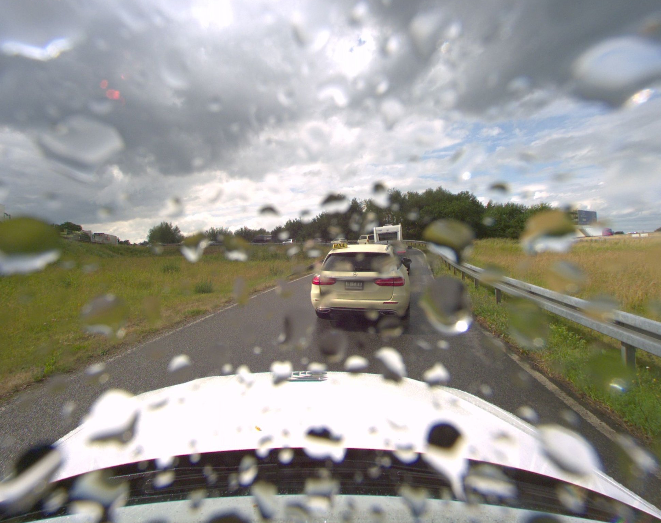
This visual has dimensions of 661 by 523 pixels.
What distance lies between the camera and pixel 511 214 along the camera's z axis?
68588 millimetres

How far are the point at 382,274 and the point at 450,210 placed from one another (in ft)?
197

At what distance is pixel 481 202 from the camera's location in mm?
69847

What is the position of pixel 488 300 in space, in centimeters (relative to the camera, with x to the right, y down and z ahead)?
(354, 85, 804)

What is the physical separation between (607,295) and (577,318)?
5.63 meters

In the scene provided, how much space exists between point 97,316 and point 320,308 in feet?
18.5

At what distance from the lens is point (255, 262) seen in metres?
24.4

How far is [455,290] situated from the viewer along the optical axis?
927 cm

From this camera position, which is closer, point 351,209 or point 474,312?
point 474,312

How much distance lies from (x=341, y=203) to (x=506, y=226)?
33.5 m

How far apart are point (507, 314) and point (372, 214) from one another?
64710 mm

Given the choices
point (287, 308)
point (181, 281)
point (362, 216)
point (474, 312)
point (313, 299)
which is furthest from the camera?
point (362, 216)

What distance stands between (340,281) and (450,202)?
64414 millimetres

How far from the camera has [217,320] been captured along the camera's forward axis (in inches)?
264

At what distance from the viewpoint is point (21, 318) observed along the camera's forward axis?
274 inches

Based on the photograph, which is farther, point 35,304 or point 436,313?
point 35,304

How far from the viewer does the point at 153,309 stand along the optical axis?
8085 millimetres

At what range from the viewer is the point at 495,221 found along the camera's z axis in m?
65.5

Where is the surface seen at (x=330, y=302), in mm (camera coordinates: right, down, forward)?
(-28, 701, 5838)

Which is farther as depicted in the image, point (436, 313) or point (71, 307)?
point (71, 307)

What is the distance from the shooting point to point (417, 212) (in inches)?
2715

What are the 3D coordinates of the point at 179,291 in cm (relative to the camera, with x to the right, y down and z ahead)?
(-538, 107, 1137)

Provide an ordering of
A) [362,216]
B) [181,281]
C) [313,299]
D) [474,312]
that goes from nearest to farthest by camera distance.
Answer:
[313,299], [474,312], [181,281], [362,216]
